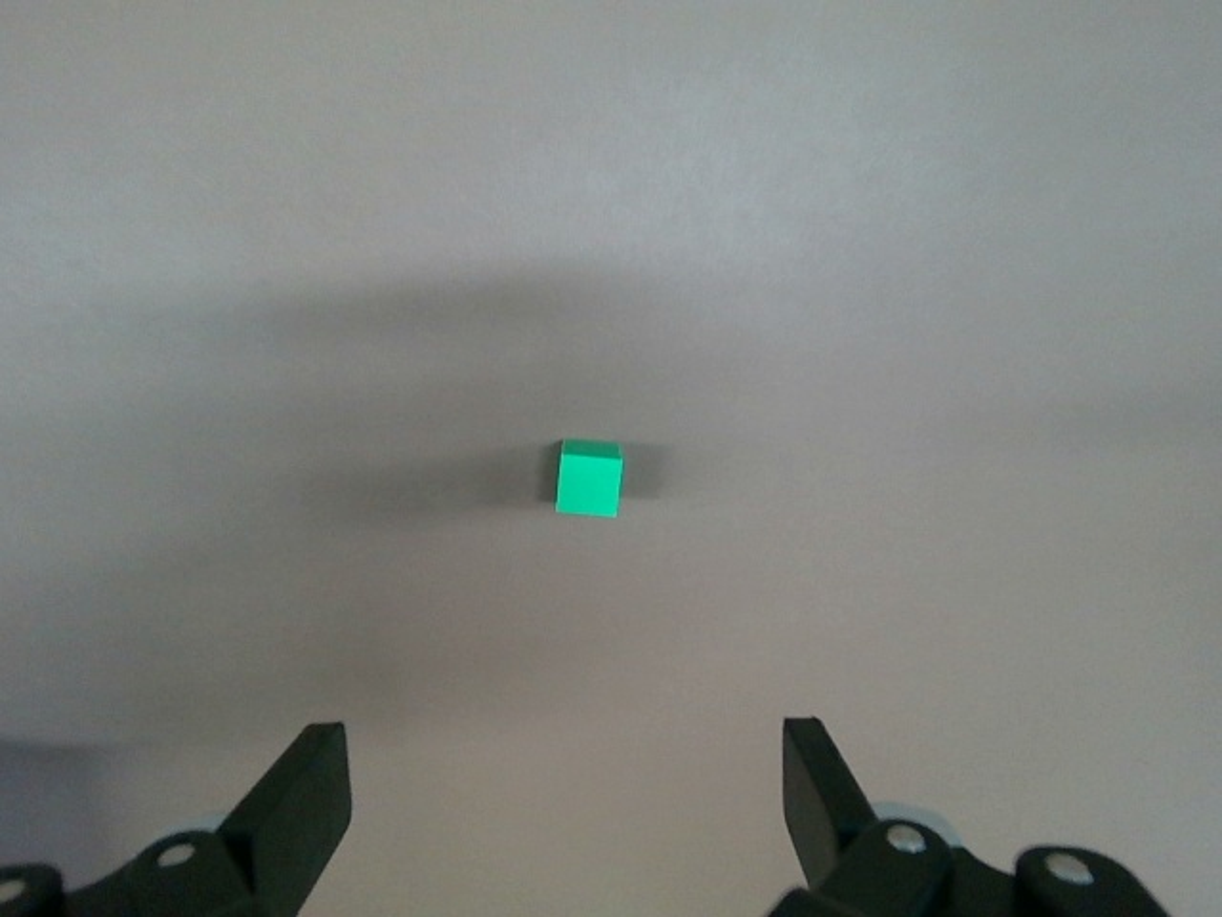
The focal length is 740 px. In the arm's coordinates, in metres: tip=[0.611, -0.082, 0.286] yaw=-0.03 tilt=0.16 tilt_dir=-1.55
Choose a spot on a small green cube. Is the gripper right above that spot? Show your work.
Small green cube: pixel (592, 467)
Where the gripper would land: (588, 425)
Offset right in the image ~ 0.003 m
Offset up in the image ~ -0.019 m
Image right, in the arm's axes = (cos(yaw), sin(yaw)) = (cos(-0.03), sin(-0.03)) = (1.000, -0.030)
Image up, in the arm's axes = (-sin(yaw), cos(yaw)) = (0.030, 1.000)
Move = offset right * image right + offset up * image up = 0.003 * (1.000, -0.030) + (-0.019) * (0.030, 1.000) = (0.002, -0.019) m
New position = tip + move = (0.611, -0.082) + (0.002, -0.019) = (0.613, -0.101) m
Length of the move = sqrt(0.002**2 + (-0.019)**2) = 0.019 m
Lined up (within 0.02 m)? 0.019 < 0.02, so yes
